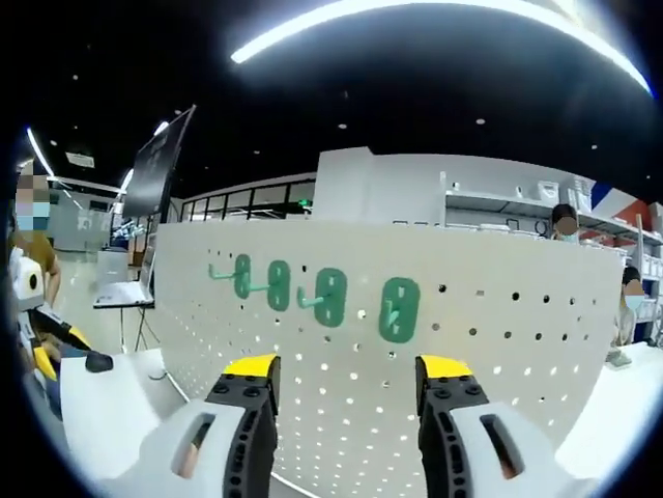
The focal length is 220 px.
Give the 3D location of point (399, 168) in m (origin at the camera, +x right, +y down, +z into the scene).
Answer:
(0.721, -1.129, 2.652)

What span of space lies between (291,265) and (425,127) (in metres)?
2.619

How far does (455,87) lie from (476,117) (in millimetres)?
477

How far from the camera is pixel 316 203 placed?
9.594 feet

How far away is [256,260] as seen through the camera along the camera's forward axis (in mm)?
196

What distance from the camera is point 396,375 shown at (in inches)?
5.39

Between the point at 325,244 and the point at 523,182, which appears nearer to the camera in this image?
the point at 325,244

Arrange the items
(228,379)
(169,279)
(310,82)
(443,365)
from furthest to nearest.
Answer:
(310,82) → (169,279) → (443,365) → (228,379)

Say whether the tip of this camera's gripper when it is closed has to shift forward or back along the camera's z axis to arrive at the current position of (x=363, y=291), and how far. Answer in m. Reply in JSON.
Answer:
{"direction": "forward", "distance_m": 0.023}

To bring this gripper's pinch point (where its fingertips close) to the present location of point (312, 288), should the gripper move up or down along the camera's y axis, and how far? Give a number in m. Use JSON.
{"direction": "up", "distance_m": 0.029}

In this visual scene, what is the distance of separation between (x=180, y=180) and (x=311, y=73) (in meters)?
4.221

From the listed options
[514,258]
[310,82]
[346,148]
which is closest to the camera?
[514,258]

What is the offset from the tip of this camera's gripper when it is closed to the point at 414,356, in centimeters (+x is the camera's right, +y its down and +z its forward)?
(3.7, 1.3, 0.5)

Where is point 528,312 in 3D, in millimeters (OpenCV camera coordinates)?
(120, 37, 101)

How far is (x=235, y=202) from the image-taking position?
14.913 feet

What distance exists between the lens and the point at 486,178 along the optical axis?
216.2 centimetres

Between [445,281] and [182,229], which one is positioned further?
[182,229]

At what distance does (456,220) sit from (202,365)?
2556mm

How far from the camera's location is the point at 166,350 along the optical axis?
1.104ft

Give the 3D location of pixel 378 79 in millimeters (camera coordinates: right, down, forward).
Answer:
(325, -1657, 1563)

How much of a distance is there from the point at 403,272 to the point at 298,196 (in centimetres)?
394.9

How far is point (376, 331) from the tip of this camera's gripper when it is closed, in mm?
21

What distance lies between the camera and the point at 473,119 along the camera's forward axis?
172.8cm

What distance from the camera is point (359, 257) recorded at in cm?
15.3

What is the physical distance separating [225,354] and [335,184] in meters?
2.832

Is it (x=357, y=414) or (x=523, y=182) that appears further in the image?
(x=523, y=182)

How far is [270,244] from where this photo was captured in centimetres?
18.9
